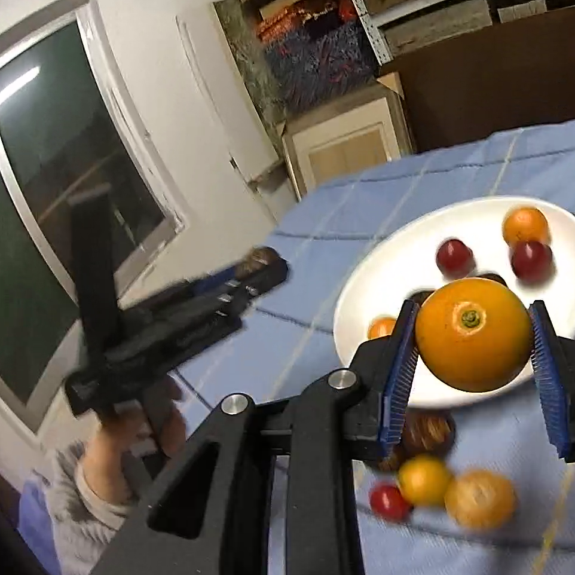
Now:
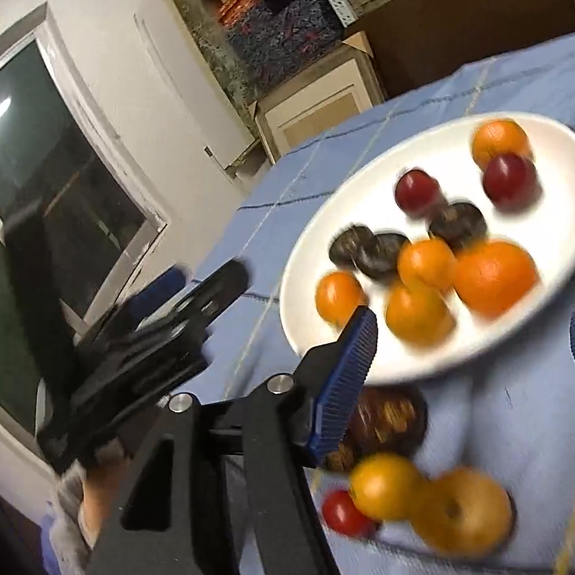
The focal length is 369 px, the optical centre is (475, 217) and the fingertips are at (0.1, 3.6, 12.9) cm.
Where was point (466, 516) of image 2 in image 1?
[487, 498]
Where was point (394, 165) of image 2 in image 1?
[431, 226]
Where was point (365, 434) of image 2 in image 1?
[412, 440]
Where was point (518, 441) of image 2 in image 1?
[523, 455]
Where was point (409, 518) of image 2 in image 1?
[444, 502]
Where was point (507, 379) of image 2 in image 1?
[518, 412]
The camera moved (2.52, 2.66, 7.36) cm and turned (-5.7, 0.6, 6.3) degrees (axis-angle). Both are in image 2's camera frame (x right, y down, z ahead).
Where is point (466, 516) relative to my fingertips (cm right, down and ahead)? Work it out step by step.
Match in image 1: (487, 498)
Lens distortion: too large to triangulate
Depth ≈ 11.0 cm
Right of the camera ≈ -0.3 cm
Down from the camera ≈ 11.8 cm
From the fingertips = (right, down, depth) - fingertips = (-0.3, 11.8, 11.0) - (0.1, 3.6, 12.9) = (-0.4, 8.2, -1.9) cm
Between the fingers? no
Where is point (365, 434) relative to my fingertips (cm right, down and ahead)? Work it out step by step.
Match in image 1: (412, 440)
Lens distortion: too large to triangulate
Depth ≈ 15.4 cm
Right of the camera ≈ -5.5 cm
Down from the camera ≈ 10.8 cm
From the fingertips = (right, down, depth) - fingertips = (-5.5, 10.8, 15.4) - (0.1, 3.6, 12.9) = (-5.6, 7.2, 2.5) cm
Between the fingers? no
